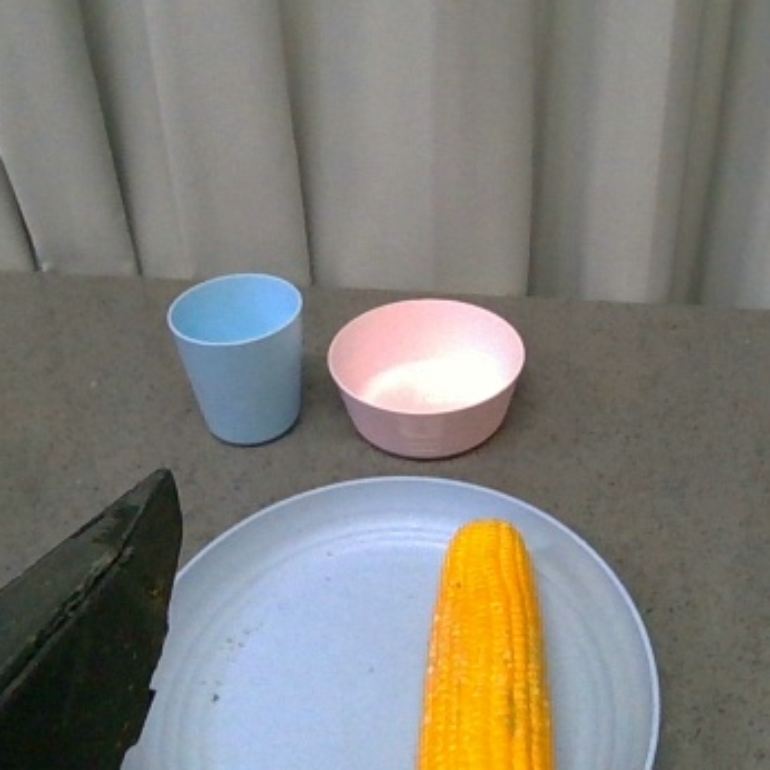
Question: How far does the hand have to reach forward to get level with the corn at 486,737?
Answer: 4.7 in

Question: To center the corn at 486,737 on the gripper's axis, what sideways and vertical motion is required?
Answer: 0.1 in right, 9.0 in down

